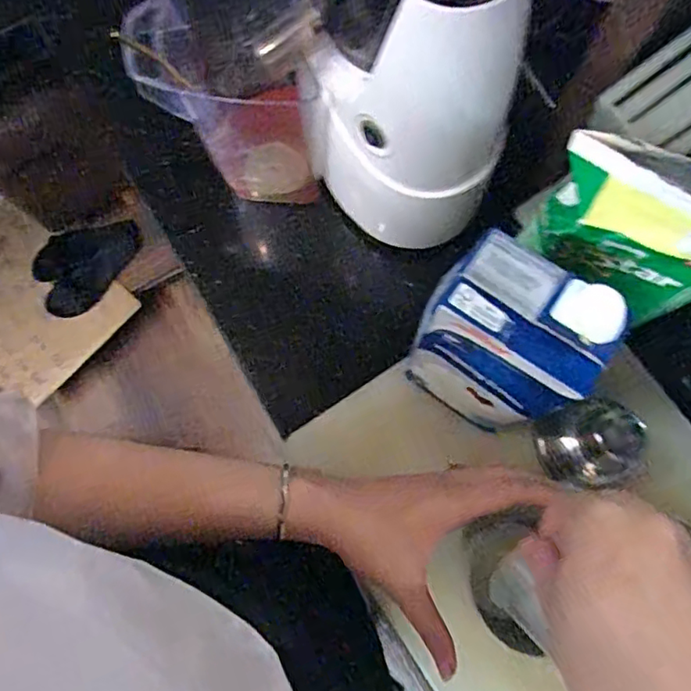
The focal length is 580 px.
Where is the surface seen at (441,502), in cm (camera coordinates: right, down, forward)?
(6.3, 10.3, 37.9)

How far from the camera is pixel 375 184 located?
0.554 metres

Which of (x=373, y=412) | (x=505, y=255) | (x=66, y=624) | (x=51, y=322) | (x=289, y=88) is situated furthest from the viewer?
(x=51, y=322)

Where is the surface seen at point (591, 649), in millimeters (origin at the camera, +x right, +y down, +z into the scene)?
(94, 117, 222)

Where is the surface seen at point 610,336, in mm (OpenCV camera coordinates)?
(141, -5, 310)

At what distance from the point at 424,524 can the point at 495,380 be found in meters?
0.104

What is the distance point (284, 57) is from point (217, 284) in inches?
11.54

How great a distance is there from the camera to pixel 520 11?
33.2cm

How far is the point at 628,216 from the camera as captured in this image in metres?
0.334

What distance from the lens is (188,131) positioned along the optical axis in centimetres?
48.1

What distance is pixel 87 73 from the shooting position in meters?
0.430

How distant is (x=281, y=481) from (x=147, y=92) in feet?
1.001

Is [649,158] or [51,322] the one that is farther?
[51,322]

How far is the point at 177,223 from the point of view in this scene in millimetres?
591

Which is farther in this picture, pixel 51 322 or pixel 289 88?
pixel 51 322

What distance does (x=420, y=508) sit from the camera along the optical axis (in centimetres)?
37.9

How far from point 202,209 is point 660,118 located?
1.300 ft

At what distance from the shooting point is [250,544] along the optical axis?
37.9cm

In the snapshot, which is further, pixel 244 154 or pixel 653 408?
pixel 244 154

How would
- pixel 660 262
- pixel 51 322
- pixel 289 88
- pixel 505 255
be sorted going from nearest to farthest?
pixel 505 255 < pixel 660 262 < pixel 289 88 < pixel 51 322

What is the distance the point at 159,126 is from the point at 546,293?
0.341 meters

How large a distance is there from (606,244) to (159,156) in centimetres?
37.2

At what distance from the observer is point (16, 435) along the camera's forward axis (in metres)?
0.339
